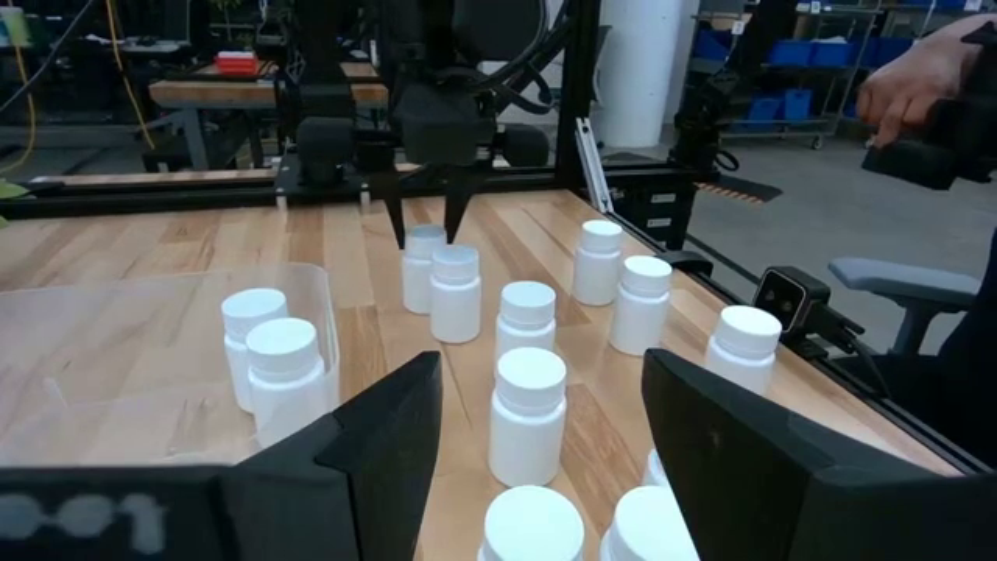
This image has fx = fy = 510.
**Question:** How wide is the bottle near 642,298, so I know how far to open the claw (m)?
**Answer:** 0.035 m.

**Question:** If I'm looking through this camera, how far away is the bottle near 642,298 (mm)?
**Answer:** 373 mm.

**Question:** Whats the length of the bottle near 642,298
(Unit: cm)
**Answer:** 7.6 cm.

